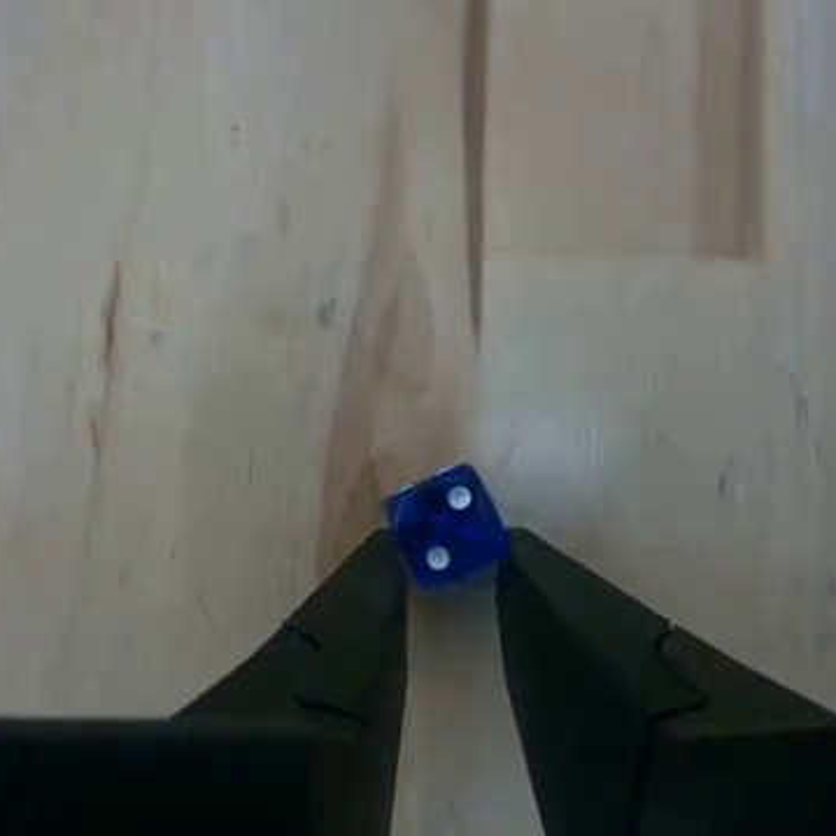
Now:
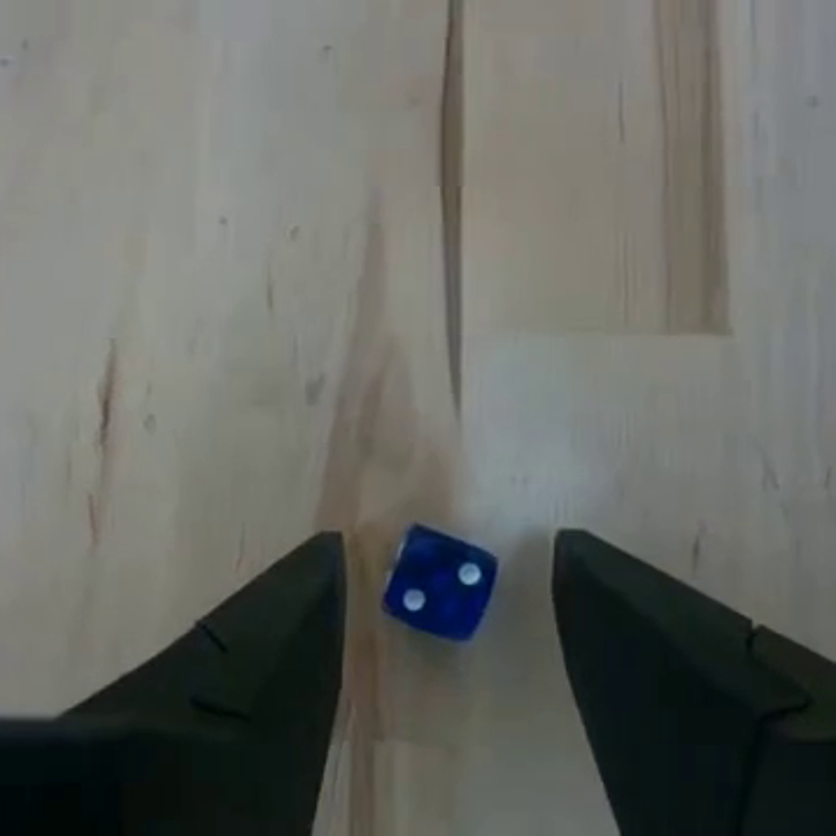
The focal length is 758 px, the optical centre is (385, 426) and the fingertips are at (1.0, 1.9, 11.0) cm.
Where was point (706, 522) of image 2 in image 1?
[734, 456]
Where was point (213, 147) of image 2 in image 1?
[223, 52]
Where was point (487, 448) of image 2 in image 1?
[507, 373]
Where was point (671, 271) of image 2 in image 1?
[704, 191]
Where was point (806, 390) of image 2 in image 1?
out of view
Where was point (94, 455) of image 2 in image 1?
[97, 374]
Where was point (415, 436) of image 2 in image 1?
[432, 361]
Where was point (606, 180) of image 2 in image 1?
[638, 93]
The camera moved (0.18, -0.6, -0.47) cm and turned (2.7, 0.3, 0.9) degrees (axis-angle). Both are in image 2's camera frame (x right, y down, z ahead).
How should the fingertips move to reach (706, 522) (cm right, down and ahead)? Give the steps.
Same point in image 1: (734, 456)
Lens distortion: small
Without the rotation = (734, 456) rotated by (-2.7, -0.3, -0.9) degrees = (731, 486)
Disparity in y = 486 - 522 = -36 px
Pixels from centre = 486 - 426 = 60 px
Depth = (focal length * move down - pixels from centre * move ahead) / disparity = (758 * (-0.6) - 60 * (-0.47)) / (-36) = (-454.8 - (-28.2)) / (-36) = -426.6 / (-36) = 11.9 cm
Right of the camera = (x - centre x) * depth / focal length = (706 - 385) * 11.9 / 758 = 5.0 cm
Down from the camera = (y - centre y) * depth / focal length = (522 - 426) * 11.9 / 758 = 1.5 cm
From the fingertips = (right, down, depth) - fingertips = (5.0, 1.5, 11.9) - (1.0, 1.9, 11.0) = (4.0, -0.4, 0.9) cm
Between the fingers? maybe
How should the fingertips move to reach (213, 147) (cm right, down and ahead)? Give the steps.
Same point in image 1: (223, 52)
Lens distortion: small
Without the rotation = (223, 52) rotated by (-2.7, -0.3, -0.9) degrees = (217, 98)
Disparity in y = 98 - 147 = -49 px
Pixels from centre = 98 - 426 = -328 px
Depth = (focal length * move down - pixels from centre * move ahead) / disparity = (758 * (-0.6) - (-328) * (-0.47)) / (-49) = (-454.8 - 154.16) / (-49) = -608.96 / (-49) = 12.4 cm
Right of the camera = (x - centre x) * depth / focal length = (213 - 385) * 12.4 / 758 = -2.8 cm
Down from the camera = (y - centre y) * depth / focal length = (147 - 426) * 12.4 / 758 = -4.6 cm
From the fingertips = (right, down, depth) - fingertips = (-2.8, -4.6, 12.4) - (1.0, 1.9, 11.0) = (-3.8, -6.5, 1.4) cm
Between the fingers? no
